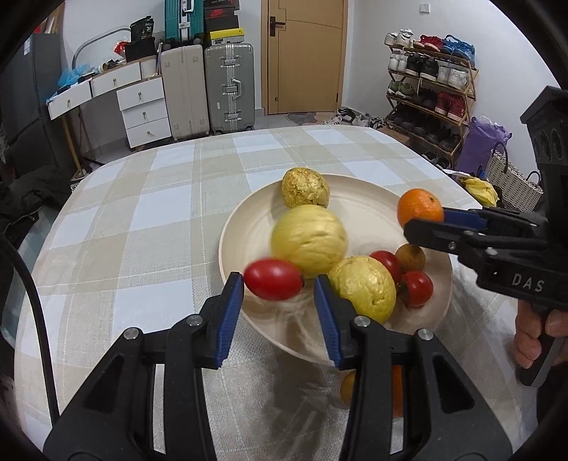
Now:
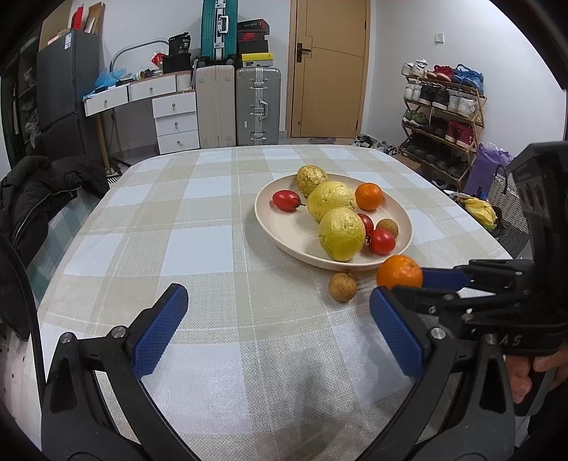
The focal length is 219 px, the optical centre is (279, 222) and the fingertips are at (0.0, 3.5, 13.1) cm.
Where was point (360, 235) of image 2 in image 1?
[394, 303]
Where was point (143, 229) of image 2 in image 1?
[84, 288]
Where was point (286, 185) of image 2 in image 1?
[266, 199]
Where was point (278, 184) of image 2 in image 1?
[255, 199]
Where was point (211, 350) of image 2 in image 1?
out of view
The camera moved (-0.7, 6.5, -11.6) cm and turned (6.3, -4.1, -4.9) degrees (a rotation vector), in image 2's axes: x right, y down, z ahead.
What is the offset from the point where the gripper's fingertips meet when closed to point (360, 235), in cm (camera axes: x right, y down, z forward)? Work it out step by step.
Match in image 1: (394, 303)
Lens distortion: too large to triangulate
Depth by eye: about 23.4 cm
Right of the camera: about 9.2 cm
Down from the camera: about 1.5 cm
From the fingertips = (right, down, depth) - fingertips = (9.2, 1.5, 23.4) - (0.0, 3.5, 13.1) = (9.2, -2.0, 10.3) cm
Would the fingertips close on that exact spot? no
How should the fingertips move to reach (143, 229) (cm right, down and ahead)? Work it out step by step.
Match in image 1: (84, 288)
Lens distortion: too large to triangulate
Depth by eye: about 29.1 cm
Right of the camera: about -21.0 cm
Down from the camera: about 1.1 cm
From the fingertips = (right, down, depth) - fingertips = (-21.0, 1.1, 29.1) - (0.0, 3.5, 13.1) = (-21.0, -2.4, 16.0) cm
Would the fingertips close on that exact spot? no
